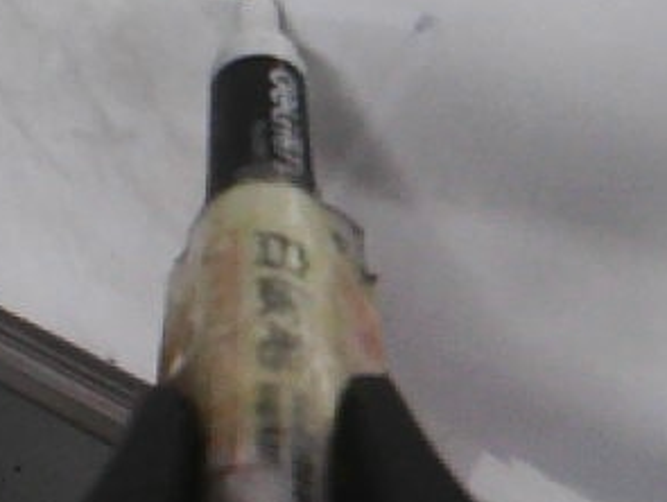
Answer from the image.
How far does the camera sit from the spot at pixel (383,471) (m)?
It's about 0.098 m away.
Estimate the camera's range to the spot at pixel (215,109). I need it in m.
I'd say 0.150 m.
Assess if the spot at pixel (326,222) is at a larger distance from the camera than the spot at pixel (573,396).
No
Determine the distance from the spot at pixel (383,471) to the spot at pixel (326,222). I need it in m.
Around 0.046 m, point to point.
